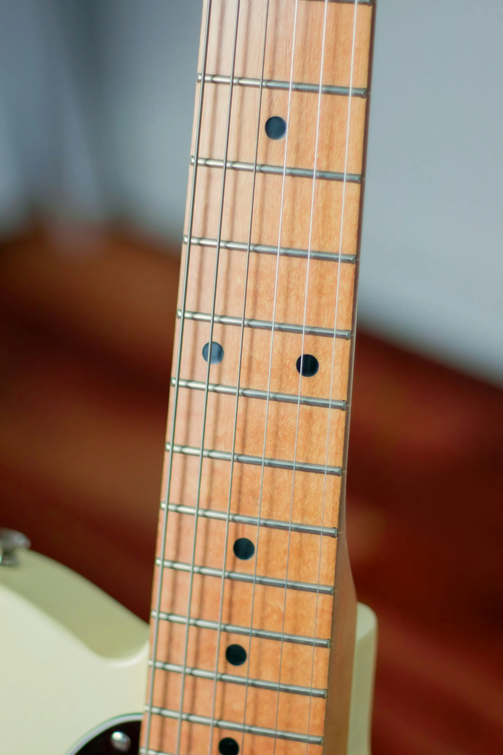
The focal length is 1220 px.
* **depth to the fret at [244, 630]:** 363 millimeters
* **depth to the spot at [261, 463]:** 353 millimeters
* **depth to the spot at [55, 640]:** 386 millimeters
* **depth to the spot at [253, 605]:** 361 millimeters
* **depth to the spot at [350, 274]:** 339 millimeters
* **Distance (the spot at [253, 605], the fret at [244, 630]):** 8 millimeters
